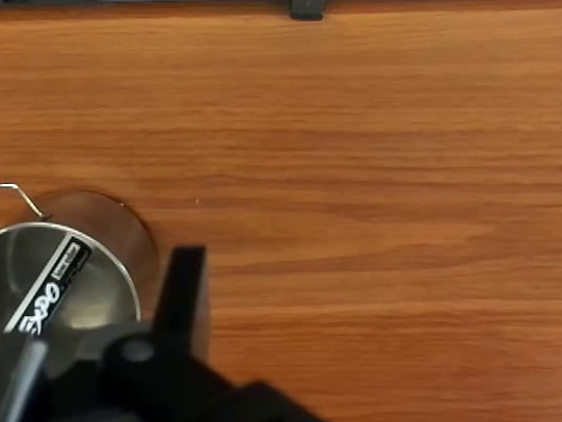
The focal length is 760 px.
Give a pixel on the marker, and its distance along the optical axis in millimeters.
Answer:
(48, 286), 394 millimeters

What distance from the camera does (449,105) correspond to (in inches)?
16.26

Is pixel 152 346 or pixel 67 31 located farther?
pixel 67 31

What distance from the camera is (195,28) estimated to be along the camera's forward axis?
15.79 inches

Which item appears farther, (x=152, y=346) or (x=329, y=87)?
(x=329, y=87)

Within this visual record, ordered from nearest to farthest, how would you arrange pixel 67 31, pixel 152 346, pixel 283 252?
1. pixel 152 346
2. pixel 67 31
3. pixel 283 252

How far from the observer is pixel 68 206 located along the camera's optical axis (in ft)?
1.304

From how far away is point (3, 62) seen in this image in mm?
407

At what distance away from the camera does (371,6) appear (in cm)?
40.3

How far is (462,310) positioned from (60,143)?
24.9 centimetres

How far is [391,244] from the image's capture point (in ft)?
1.436

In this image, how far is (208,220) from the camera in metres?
0.434

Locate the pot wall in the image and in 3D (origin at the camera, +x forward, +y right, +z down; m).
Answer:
(108, 218), at (0.398, -0.090, 0.004)

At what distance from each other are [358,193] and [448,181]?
0.165 feet

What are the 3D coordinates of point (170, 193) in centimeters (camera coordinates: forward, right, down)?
(42.9, -6.2, -1.0)

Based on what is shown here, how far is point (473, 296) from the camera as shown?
44.7 centimetres

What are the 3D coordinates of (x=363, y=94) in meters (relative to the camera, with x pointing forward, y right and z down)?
(0.411, 0.045, -0.064)

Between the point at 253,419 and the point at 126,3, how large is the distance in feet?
1.185

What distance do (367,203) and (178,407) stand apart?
33.6 cm

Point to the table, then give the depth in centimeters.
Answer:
[400, 138], 41.9 centimeters
